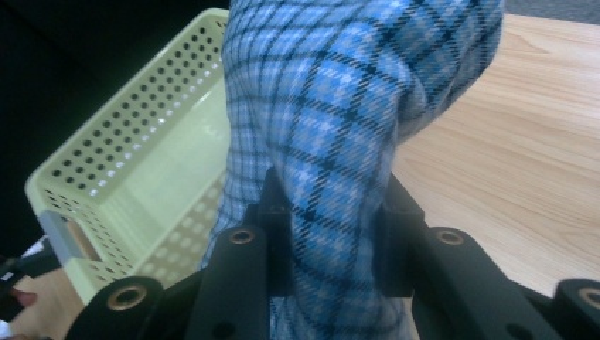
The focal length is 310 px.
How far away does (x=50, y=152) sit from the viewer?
93.1 centimetres

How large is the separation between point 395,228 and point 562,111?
282 millimetres

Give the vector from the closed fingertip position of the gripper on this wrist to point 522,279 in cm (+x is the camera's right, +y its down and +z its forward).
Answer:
(14.6, 7.0, 9.9)

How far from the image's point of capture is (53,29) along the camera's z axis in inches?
32.66

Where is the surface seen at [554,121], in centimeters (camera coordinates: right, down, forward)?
(21.7, -4.1, 25.9)

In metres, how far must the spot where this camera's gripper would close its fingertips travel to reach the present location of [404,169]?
0.191

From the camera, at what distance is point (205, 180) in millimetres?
354

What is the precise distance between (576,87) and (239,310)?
34.7cm

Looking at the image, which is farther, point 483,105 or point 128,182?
point 128,182

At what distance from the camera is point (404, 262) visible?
7.7 centimetres

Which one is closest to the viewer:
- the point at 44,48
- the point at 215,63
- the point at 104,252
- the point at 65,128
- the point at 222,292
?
the point at 222,292

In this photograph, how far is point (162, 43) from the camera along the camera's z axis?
3.347ft

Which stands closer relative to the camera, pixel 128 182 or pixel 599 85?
pixel 599 85

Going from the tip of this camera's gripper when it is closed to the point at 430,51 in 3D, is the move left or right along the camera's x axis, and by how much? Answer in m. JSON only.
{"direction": "right", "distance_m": 0.022}

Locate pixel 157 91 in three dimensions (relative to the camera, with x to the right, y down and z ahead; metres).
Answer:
(-0.176, -0.097, 0.382)

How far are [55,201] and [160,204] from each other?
0.325ft

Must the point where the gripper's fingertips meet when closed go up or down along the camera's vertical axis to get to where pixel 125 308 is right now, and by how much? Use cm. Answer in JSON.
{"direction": "down", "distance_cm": 1.9}

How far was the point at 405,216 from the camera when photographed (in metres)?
0.074

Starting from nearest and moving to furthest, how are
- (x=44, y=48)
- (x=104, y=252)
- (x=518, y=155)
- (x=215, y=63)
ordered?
(x=518, y=155) < (x=104, y=252) < (x=215, y=63) < (x=44, y=48)

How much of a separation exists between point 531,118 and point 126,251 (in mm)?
412

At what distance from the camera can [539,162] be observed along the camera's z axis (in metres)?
0.246

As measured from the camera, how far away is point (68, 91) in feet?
2.976

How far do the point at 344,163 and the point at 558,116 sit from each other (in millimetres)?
287

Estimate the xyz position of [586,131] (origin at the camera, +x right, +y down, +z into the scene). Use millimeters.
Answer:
(232, -31, 247)

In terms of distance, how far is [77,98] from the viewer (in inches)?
36.62

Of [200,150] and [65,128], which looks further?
[65,128]

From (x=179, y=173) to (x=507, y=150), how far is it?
343 mm
